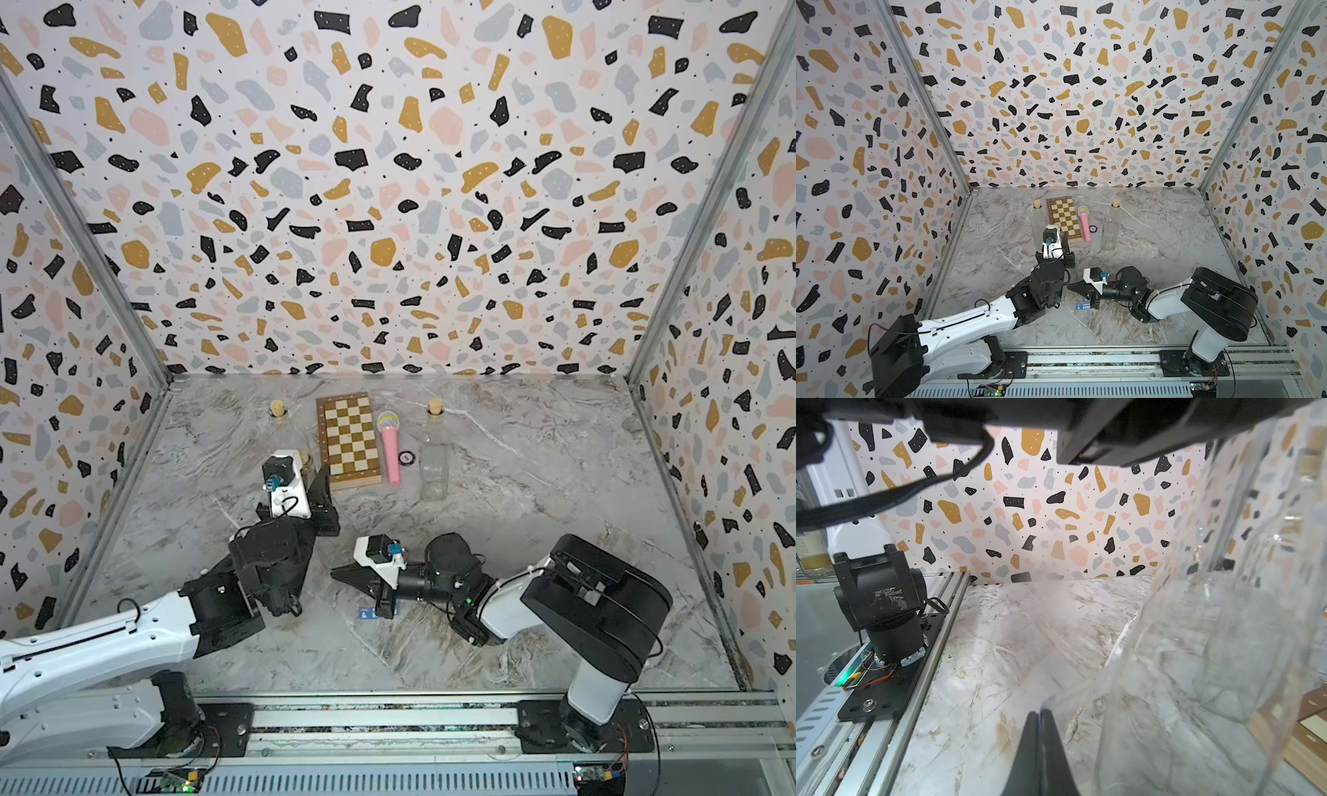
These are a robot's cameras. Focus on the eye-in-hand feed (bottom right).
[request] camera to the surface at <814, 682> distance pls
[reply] Depth: 26.9 centimetres.
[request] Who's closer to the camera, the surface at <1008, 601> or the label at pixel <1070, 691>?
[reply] The label at pixel <1070, 691> is in front.
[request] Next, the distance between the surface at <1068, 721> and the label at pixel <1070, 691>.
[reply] Looks like 3.8 centimetres.
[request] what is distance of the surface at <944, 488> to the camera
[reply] The camera is 50.6 centimetres from the surface at <944, 488>.
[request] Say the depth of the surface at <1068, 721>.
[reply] The depth is 25.6 centimetres.
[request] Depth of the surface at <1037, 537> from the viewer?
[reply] I'd say 60.0 centimetres.
